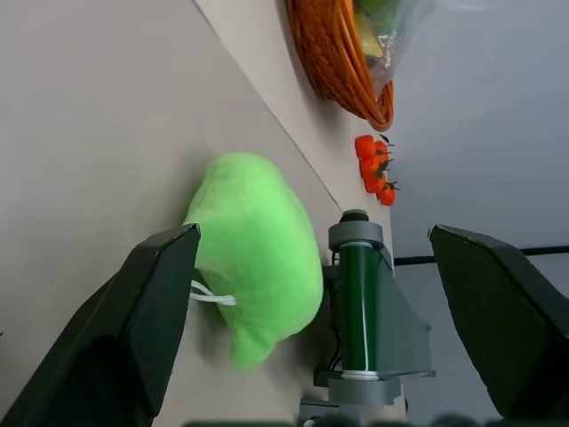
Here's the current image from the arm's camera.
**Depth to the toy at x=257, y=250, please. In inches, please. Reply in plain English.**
Seen from the camera, the toy at x=257, y=250 lies at a depth of 5.7 in.

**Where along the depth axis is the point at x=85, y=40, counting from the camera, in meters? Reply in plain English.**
The depth of the point at x=85, y=40 is 0.121 m.

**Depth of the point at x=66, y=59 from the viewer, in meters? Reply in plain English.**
The point at x=66, y=59 has a depth from the camera of 0.113 m.

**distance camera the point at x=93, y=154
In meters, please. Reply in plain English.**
The point at x=93, y=154 has a depth from the camera of 0.118 m.

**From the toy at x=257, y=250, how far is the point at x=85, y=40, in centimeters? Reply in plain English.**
The estimated distance from the point at x=85, y=40 to the toy at x=257, y=250 is 9.9 cm.

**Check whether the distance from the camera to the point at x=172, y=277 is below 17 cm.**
yes

